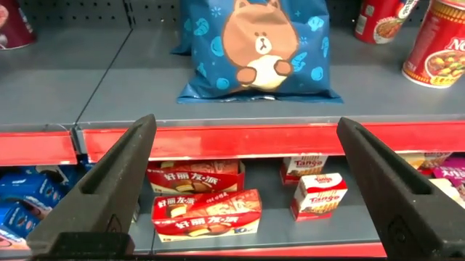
Suppose the image is mirrored so that its top and bottom trade places. Is the grey shelf deck at column 149, row 75 then on the right or left side?
A) left
B) right
A
If the grey shelf deck at column 149, row 75 and the can at column 433, row 67 were accidentally swapped, on which side of the grey shelf deck at column 149, row 75 would the can at column 433, row 67 then be, right or left?
A) right
B) left
B
Using clock directions with 12 straight ahead, is the can at column 433, row 67 nearer 9 o'clock or 3 o'clock for someone in front of the camera facing it?
A) 3 o'clock
B) 9 o'clock
B
